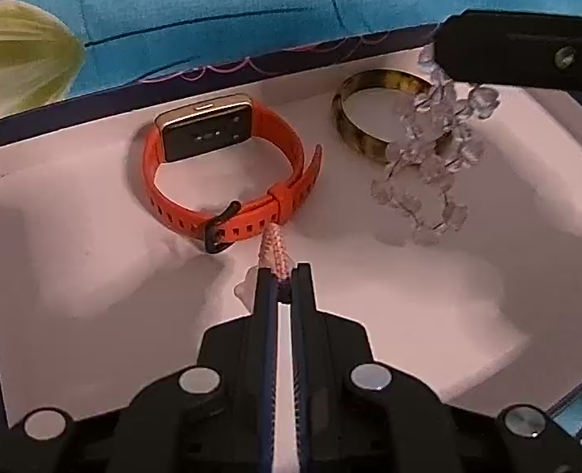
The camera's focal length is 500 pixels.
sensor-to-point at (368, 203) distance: 21 cm.
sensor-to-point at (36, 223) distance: 19 cm.
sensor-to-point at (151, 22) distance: 24 cm.
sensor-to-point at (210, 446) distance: 7 cm.
